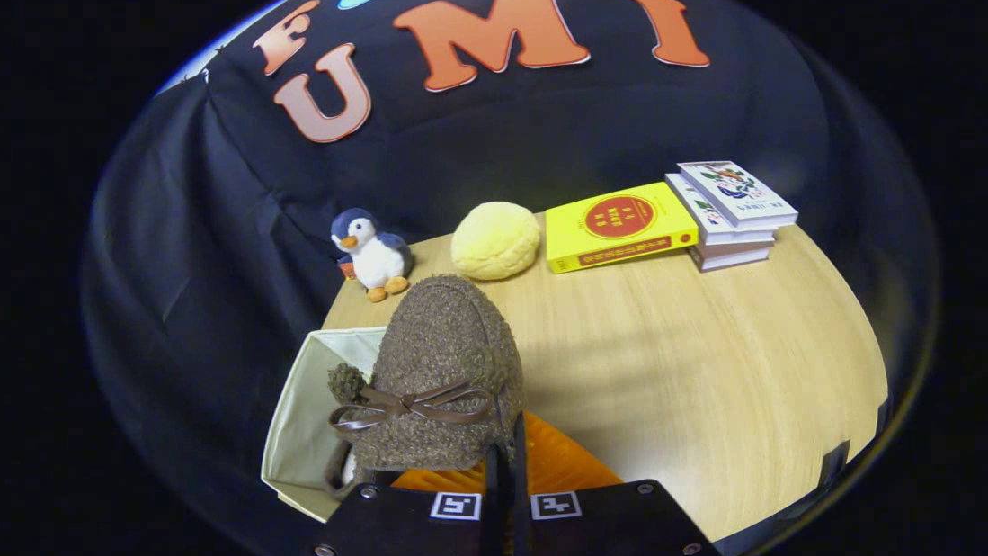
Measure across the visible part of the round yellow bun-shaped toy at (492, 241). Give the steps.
Physical span ≈ 15.7 cm
Opposite edges: (450, 241), (540, 241)
Span in pixels = 540 - 450 = 90 px
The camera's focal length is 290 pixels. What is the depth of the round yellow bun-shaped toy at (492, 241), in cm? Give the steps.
Distance = focal length · physical span / span in pixels = 290 · 15.7 / 90 = 50.6 cm
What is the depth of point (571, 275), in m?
0.498
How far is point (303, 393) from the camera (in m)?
0.297
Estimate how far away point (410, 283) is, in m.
0.621
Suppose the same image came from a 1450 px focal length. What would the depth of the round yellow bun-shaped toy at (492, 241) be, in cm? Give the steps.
Distance = focal length · physical span / span in pixels = 1450 · 15.7 / 90 = 252.9 cm
